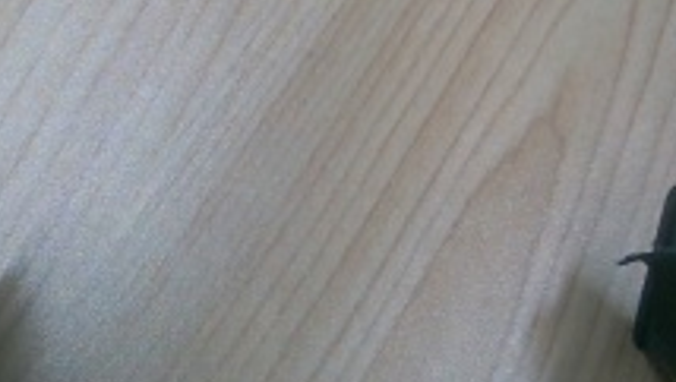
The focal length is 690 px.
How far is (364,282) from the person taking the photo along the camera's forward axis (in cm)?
10.3

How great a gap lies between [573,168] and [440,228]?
2.5 centimetres

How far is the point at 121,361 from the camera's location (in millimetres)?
93

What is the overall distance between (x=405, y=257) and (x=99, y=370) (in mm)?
48

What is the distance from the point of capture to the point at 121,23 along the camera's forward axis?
115mm

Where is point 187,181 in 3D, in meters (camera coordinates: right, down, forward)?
(-0.024, -0.001, 0.105)

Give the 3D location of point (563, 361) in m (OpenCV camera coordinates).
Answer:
(0.032, 0.025, 0.102)

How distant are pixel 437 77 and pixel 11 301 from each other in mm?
77

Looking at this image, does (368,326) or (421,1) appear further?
(421,1)

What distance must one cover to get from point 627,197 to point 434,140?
31mm

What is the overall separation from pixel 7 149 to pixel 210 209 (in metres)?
0.034

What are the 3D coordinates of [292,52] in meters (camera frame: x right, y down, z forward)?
(-0.008, -0.024, 0.117)

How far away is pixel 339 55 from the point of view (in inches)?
4.66

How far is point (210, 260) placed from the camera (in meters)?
0.101

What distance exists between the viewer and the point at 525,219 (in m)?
0.110

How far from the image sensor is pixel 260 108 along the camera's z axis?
0.112 metres

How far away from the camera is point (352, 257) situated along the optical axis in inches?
4.09

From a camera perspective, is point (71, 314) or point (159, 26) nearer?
point (71, 314)

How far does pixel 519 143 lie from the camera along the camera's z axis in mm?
116

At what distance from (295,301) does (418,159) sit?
3.1cm

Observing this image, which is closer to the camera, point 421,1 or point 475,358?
point 475,358
